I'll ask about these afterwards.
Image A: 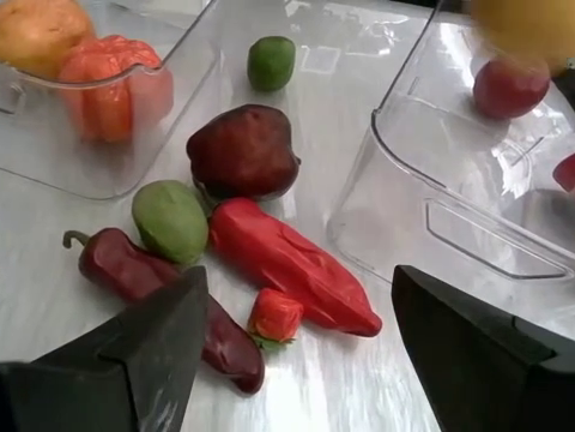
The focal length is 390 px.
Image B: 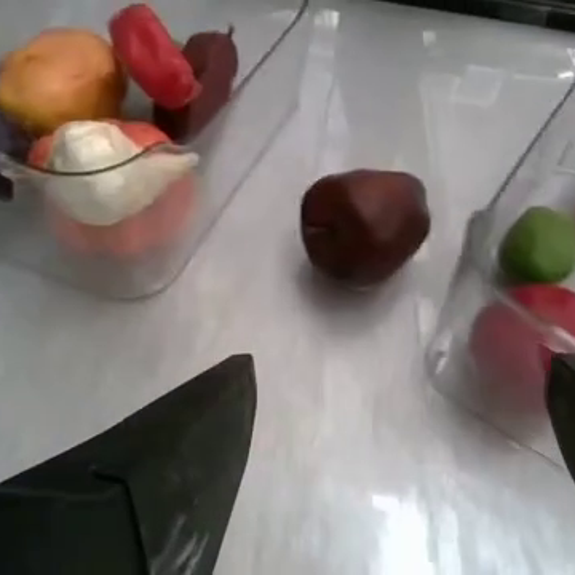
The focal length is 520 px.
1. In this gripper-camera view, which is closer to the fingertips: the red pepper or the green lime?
green lime
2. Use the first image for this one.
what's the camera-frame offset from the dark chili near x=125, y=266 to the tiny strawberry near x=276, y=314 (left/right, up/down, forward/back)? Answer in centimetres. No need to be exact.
right by 8, down by 3 and forward by 1
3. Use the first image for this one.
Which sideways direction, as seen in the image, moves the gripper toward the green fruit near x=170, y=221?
left
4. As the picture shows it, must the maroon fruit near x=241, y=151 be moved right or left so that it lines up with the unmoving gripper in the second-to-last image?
right
